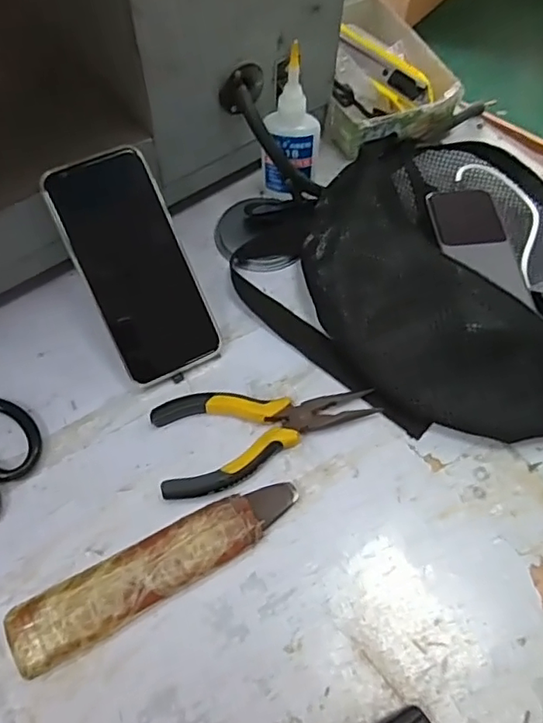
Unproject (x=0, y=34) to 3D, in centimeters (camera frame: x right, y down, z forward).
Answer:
(-24.6, -29.7, 50.0)

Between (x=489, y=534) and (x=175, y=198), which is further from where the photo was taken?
(x=175, y=198)

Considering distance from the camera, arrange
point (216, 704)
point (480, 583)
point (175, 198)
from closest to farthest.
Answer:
point (216, 704) < point (480, 583) < point (175, 198)

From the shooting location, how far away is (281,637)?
1.094 ft

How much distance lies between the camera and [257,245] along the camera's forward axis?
0.464 meters

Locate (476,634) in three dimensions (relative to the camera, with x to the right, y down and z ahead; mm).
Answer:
(121, 162, 335)

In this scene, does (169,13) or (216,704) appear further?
(169,13)

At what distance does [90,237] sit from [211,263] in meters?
0.110

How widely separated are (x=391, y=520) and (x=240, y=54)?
351mm

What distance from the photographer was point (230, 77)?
1.397 feet

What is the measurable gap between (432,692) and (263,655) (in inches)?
3.84

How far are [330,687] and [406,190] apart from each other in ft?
1.251

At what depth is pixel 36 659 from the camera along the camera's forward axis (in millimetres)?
311

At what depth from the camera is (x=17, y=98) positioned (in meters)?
0.476

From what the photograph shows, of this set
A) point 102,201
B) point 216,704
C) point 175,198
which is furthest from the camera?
point 175,198

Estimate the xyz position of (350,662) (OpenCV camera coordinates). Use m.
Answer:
(0.046, 0.176, 0.327)

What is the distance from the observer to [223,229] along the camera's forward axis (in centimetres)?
49.3

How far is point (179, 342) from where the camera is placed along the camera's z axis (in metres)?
0.410

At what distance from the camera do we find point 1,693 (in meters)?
0.314

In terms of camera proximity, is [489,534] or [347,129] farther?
[347,129]

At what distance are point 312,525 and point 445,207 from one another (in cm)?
26.5

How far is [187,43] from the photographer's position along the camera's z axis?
15.03 inches

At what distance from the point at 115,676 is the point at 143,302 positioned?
0.242 m
